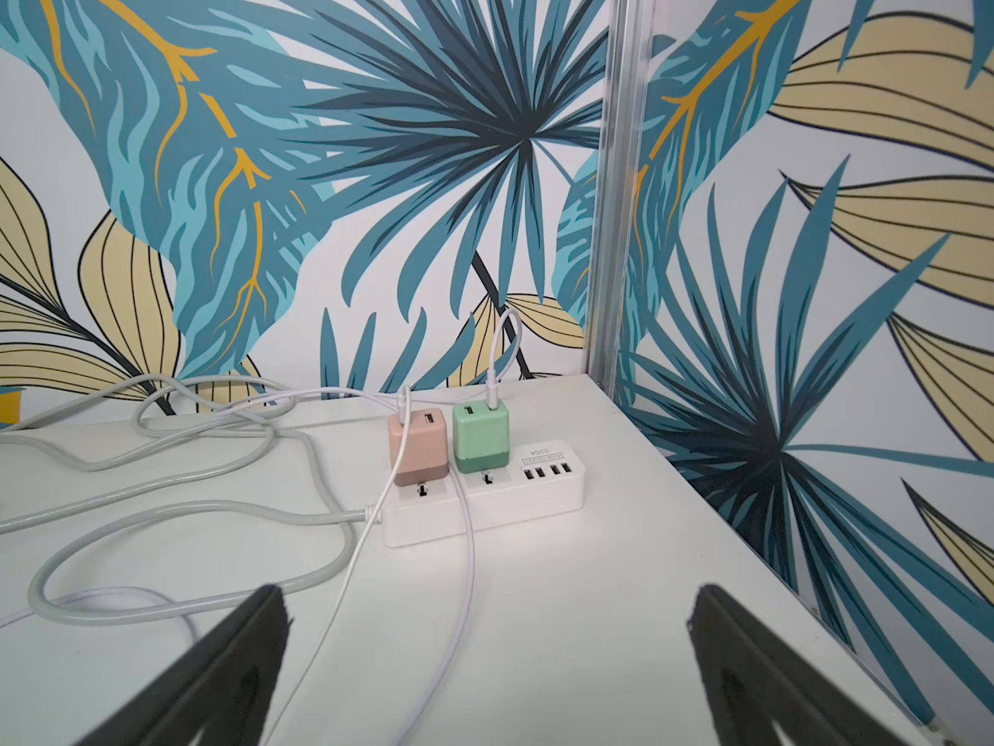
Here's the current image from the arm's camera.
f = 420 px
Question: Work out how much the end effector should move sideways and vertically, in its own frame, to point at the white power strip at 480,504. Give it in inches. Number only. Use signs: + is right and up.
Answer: (-0.3, -5.3)

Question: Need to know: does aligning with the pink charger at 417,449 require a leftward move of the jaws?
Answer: Yes

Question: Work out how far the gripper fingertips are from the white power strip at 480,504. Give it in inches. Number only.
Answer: 8.6

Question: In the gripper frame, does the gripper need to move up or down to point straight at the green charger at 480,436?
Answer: down

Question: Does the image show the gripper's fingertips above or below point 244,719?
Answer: Above

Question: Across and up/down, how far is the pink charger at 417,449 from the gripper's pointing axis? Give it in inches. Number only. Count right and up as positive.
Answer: (-2.1, -3.8)

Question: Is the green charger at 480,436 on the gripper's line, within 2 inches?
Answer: No

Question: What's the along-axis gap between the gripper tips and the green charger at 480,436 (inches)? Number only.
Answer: 7.8

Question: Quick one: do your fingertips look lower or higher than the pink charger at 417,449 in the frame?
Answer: Lower

